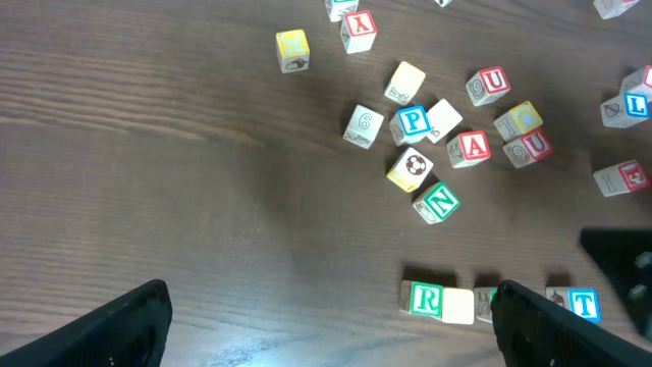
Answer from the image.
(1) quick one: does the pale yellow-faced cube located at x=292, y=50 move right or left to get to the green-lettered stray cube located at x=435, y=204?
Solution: Right
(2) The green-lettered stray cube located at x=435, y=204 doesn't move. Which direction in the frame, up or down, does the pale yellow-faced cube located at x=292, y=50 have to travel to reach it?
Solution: Down
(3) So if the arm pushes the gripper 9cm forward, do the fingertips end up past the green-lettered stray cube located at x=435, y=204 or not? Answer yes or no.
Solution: No
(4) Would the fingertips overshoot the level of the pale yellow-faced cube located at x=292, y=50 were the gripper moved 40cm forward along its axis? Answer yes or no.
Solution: Yes
